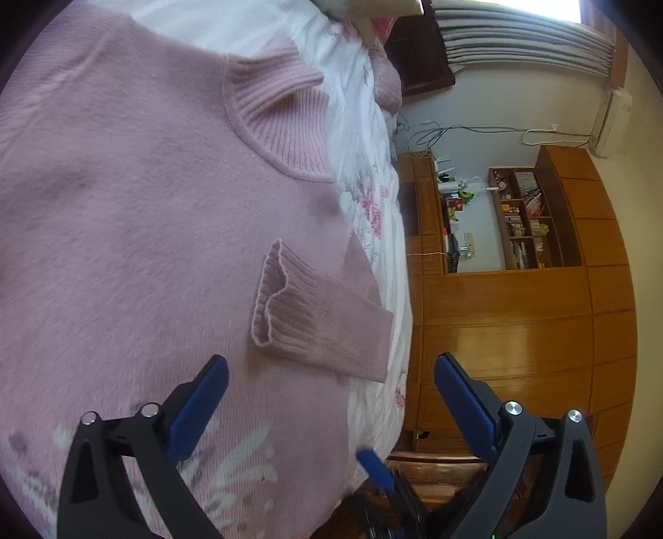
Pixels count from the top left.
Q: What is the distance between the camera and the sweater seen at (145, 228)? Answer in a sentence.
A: From the viewpoint of this photo, the sweater seen at (145, 228) is 10.6 centimetres away.
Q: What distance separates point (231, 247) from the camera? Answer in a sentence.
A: Point (231, 247) lies at roughly 16.3 centimetres from the camera.
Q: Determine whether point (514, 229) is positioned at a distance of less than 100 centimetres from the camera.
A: no
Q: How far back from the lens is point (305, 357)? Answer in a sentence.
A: In camera coordinates, point (305, 357) has a depth of 24.0 centimetres.
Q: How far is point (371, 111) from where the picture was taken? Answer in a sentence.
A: In this image, the depth of point (371, 111) is roughly 66.2 centimetres.
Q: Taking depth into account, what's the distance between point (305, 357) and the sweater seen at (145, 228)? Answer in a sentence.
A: distance from point (305, 357) to the sweater seen at (145, 228) is roughly 18.4 centimetres
